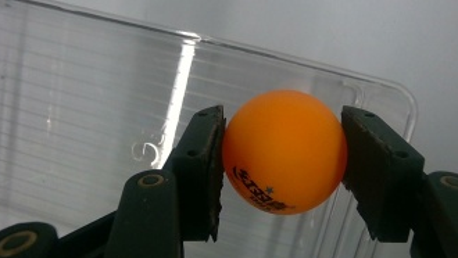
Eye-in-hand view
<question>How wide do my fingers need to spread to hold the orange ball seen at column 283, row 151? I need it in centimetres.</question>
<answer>Roughly 3.4 centimetres.</answer>
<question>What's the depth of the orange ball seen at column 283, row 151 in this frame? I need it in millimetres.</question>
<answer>About 75 millimetres.</answer>
